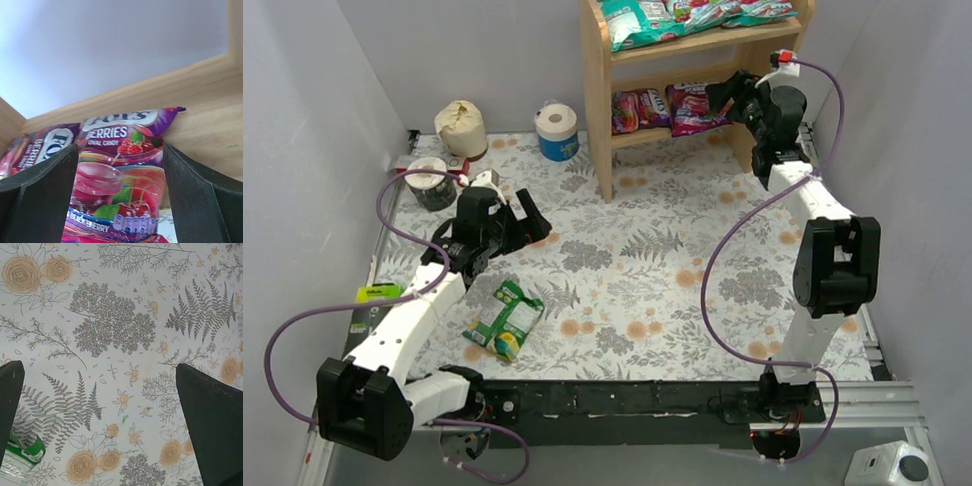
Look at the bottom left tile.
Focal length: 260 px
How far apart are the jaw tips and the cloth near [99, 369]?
0.178 m.
